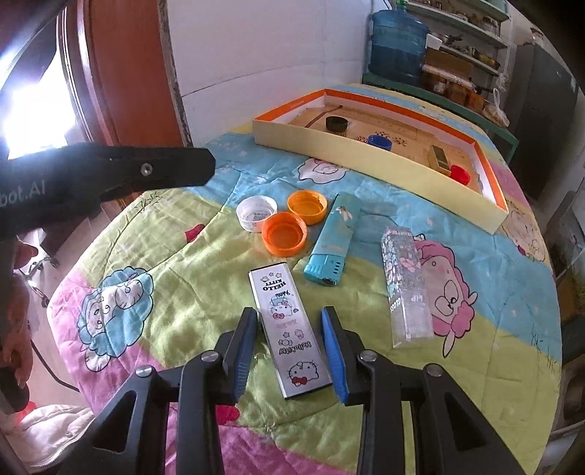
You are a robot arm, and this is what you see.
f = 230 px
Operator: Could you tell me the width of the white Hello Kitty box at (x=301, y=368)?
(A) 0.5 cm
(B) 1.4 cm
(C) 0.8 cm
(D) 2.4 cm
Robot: D
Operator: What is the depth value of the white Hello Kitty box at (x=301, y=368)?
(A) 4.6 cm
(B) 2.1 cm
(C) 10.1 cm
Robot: C
